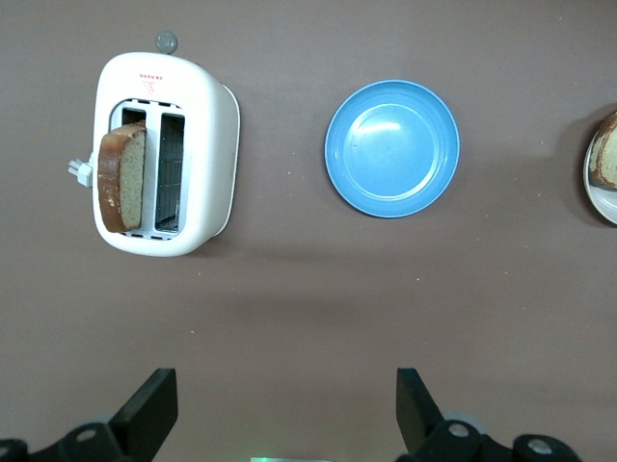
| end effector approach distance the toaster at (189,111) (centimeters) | 24.7 |
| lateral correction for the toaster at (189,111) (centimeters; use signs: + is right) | -12.0 |
